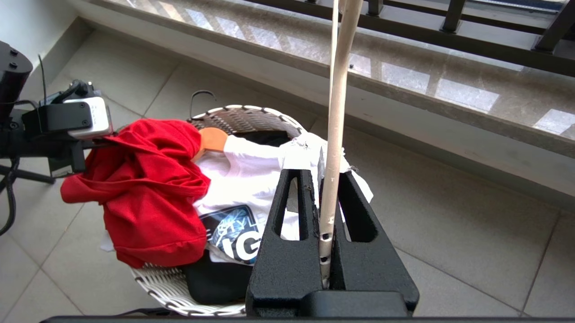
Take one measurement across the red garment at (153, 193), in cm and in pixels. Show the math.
True size ≈ 22.0 cm
Opposite edges: (61, 193), (205, 193)
Size in pixels = 205 − 61 = 144 px
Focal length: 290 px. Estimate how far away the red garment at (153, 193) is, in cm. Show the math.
Depth = focal length × true size / size in pixels = 290 × 22.0 / 144 = 44.3 cm
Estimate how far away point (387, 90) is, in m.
0.527
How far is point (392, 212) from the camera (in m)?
0.700
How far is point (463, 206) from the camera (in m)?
0.656
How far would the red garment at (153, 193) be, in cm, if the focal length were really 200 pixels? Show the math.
Depth = focal length × true size / size in pixels = 200 × 22.0 / 144 = 30.6 cm
